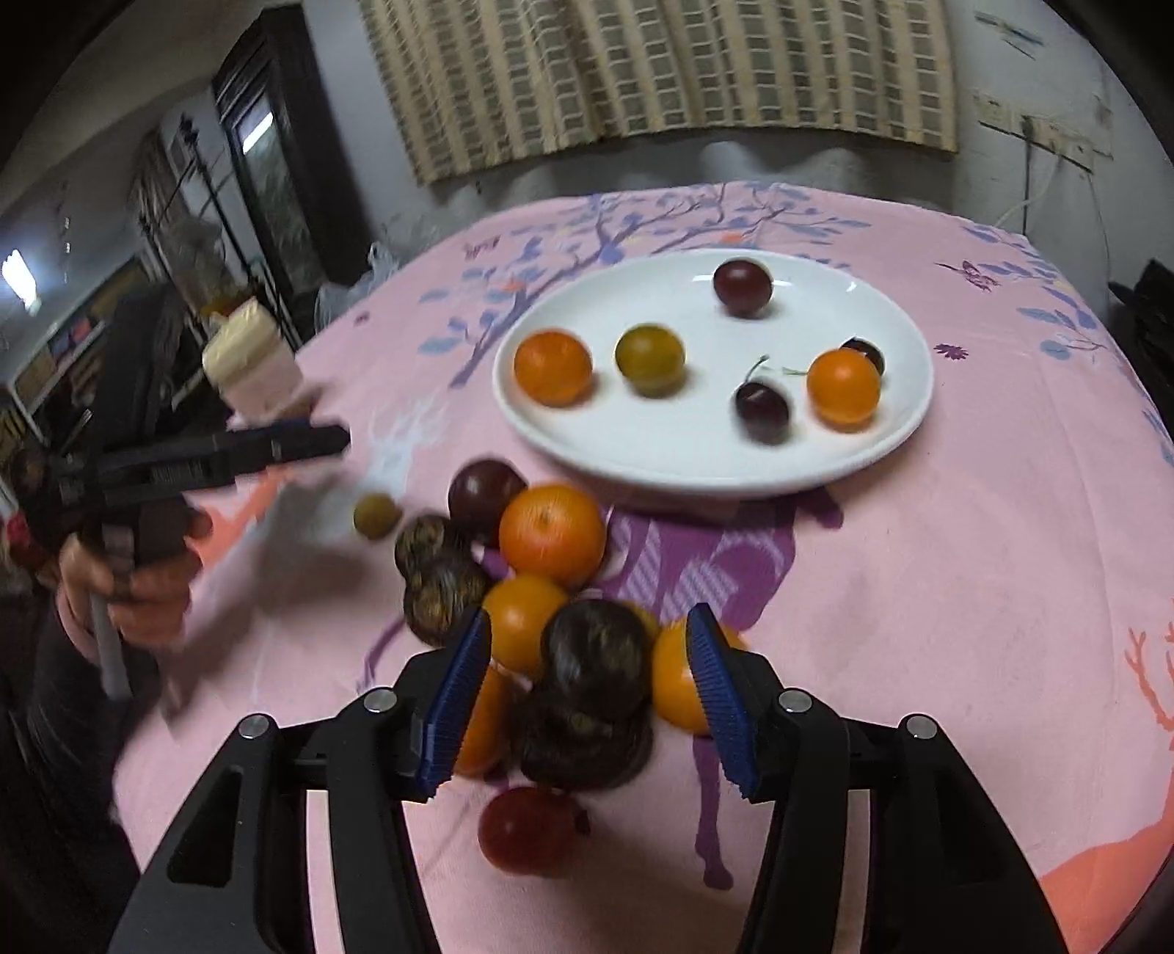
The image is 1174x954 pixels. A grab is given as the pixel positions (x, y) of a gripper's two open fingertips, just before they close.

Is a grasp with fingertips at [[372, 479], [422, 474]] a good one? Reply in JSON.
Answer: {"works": false, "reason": "misses"}

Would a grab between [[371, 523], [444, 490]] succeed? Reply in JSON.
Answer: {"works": false, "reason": "finger_hits_object"}

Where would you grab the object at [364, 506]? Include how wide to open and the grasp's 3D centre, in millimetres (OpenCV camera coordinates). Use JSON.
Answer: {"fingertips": [[351, 509], [409, 524]], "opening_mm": 54, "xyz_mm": [-120, 9, 236]}

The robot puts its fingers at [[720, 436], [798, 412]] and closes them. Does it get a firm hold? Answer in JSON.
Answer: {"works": true}

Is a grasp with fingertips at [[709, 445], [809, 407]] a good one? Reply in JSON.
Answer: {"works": false, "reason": "blocked"}

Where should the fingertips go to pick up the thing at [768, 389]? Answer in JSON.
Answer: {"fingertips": [[717, 418], [806, 432]]}

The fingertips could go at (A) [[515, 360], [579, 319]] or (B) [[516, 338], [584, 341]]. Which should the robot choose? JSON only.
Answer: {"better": "B", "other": "finger_hits_object"}

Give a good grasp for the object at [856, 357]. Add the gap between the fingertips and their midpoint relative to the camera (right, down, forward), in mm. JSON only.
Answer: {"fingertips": [[799, 374], [944, 437]], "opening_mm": 88, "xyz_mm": [145, -51, 197]}

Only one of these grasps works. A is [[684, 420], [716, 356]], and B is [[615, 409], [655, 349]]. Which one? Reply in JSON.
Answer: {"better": "B", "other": "slips"}

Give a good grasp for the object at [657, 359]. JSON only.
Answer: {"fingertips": [[616, 404], [690, 356]]}

